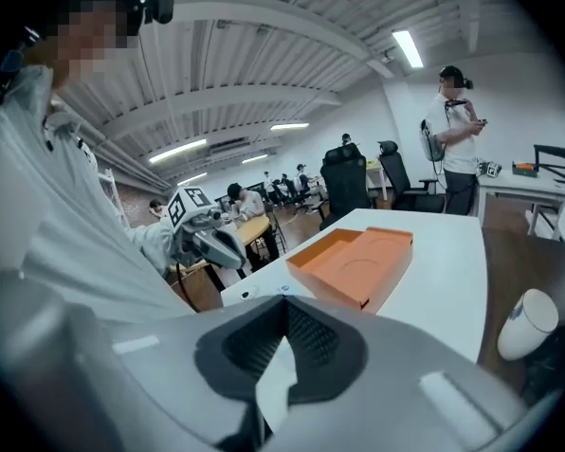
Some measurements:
Checking: how far is point [404, 184] from my camera right now (m)?
=> About 1.33 m
Give the 3D distance separating point [183, 214] and point [237, 191]. I need it in m.
=> About 1.71 m
Estimate how far from the lens point [237, 191] is. I need it in m.
=> About 1.82 m
Along the viewing direction, how far away is point [385, 135] (m)?
=> About 2.88 m
Checking: how far is point [340, 182] from my camera right now (m)?
=> About 1.55 m
Point [244, 213] — depth (m)?
=> About 1.62 m
Give the depth of point [183, 214] relative to the camera. I need it in m.
=> About 0.22 m
distance camera point [399, 175]
I need it in m.
=> About 1.32 m
